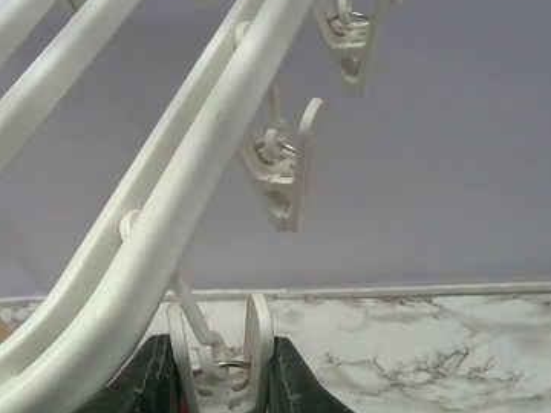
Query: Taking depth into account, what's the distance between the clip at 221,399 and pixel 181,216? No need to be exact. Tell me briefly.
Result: Roughly 0.04 meters.
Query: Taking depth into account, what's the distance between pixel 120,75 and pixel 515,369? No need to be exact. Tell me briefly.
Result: Roughly 0.47 meters.
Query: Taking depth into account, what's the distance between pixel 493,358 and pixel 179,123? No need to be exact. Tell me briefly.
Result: Roughly 0.56 meters.
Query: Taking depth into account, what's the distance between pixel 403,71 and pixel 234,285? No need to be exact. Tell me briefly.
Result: Roughly 0.35 meters.
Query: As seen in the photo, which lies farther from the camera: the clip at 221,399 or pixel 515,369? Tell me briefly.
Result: Pixel 515,369, I'd say.
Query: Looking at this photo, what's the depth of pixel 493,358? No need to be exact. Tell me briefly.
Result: It's about 0.61 meters away.
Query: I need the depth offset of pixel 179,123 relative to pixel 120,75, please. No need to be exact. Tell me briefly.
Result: -0.42 meters.
